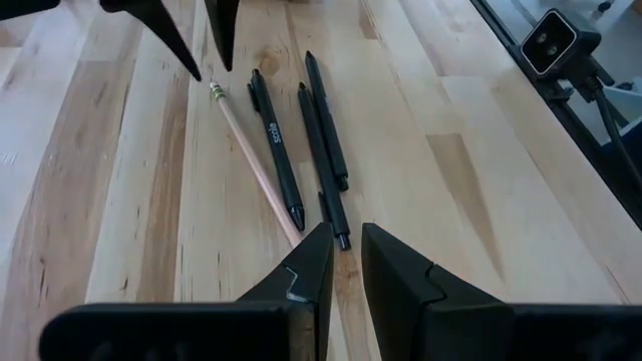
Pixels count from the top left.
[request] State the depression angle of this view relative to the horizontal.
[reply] 56°
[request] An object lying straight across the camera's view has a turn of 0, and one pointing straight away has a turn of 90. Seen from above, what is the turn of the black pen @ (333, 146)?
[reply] 79°
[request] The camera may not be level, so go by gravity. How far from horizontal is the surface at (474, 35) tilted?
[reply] 0°
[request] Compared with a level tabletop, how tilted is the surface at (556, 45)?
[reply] 81°
